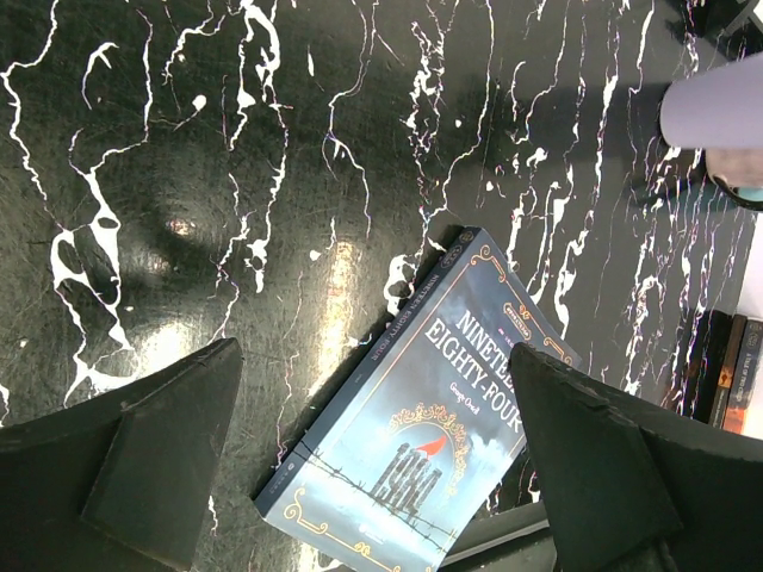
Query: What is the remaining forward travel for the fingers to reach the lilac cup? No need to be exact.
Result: 11 in
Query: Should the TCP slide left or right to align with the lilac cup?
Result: right
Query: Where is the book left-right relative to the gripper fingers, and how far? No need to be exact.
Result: 1 in to the right
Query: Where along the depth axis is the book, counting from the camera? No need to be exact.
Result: 11 in
